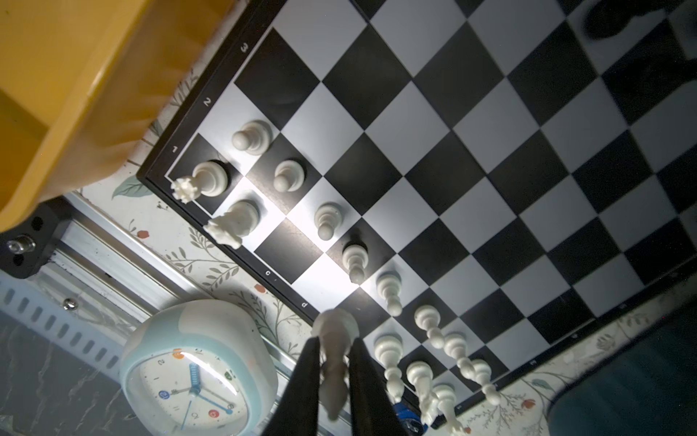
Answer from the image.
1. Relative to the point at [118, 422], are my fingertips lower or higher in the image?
higher
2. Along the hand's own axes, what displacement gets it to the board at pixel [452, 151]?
6.4 centimetres right, 5.6 centimetres up, 6.8 centimetres forward
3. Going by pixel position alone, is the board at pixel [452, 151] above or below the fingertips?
above
